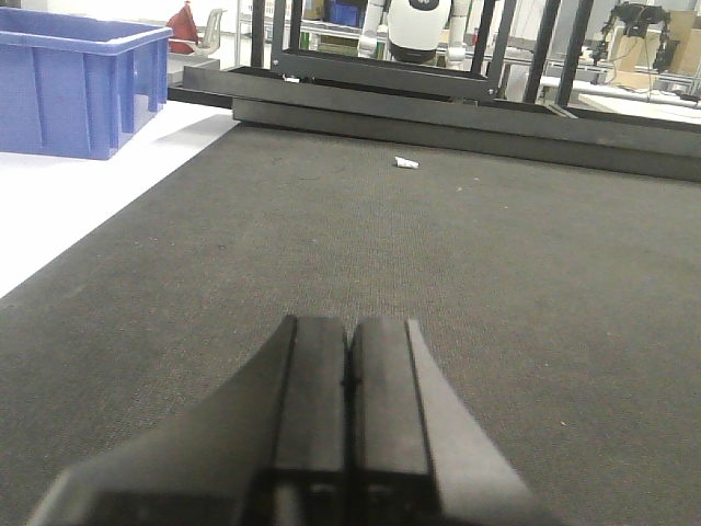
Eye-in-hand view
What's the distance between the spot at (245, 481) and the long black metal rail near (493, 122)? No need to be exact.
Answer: 930 millimeters.
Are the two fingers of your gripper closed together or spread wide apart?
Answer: They are closed, with almost no gap between them.
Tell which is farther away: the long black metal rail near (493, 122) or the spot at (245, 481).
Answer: The long black metal rail near (493, 122).
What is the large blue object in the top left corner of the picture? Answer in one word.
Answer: Bin
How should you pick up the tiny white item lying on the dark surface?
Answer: Pinch it gently with the fingertips.
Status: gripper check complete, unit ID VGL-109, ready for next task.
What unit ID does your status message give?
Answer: VGL-109
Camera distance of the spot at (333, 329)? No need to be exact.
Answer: 108 millimeters.
